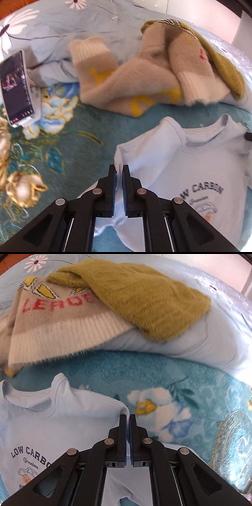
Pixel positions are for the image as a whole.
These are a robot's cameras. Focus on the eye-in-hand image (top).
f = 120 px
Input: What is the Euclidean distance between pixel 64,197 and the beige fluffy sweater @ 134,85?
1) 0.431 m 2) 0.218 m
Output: 2
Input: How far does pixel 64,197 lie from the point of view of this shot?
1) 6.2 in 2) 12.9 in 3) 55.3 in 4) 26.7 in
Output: 1
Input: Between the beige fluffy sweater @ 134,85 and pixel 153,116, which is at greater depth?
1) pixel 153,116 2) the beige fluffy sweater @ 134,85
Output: 1
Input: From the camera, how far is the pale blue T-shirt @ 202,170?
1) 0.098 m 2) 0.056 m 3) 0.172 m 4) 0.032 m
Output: 3
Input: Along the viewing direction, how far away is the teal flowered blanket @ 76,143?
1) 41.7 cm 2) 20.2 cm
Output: 2
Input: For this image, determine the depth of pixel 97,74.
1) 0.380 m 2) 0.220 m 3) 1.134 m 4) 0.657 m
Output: 2
